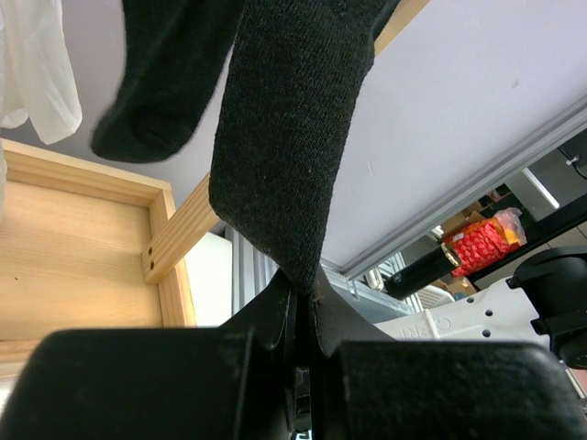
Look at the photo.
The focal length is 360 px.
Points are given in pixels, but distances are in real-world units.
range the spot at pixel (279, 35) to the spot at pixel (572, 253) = 14 in
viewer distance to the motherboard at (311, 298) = can't see any motherboard
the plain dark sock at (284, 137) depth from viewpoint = 4 in
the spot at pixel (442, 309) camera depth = 14 in
